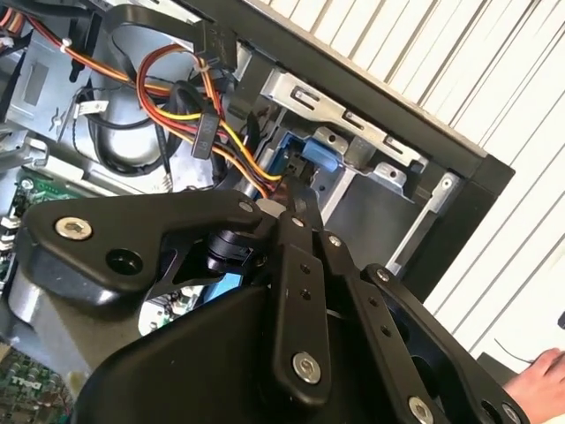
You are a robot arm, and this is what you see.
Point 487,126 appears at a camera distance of 34.8 centimetres.
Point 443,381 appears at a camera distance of 8.7 centimetres.
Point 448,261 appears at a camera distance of 17.5 centimetres.
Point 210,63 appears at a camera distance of 12.5 centimetres.
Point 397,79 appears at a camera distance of 32.2 centimetres.
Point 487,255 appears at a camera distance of 40.1 centimetres.
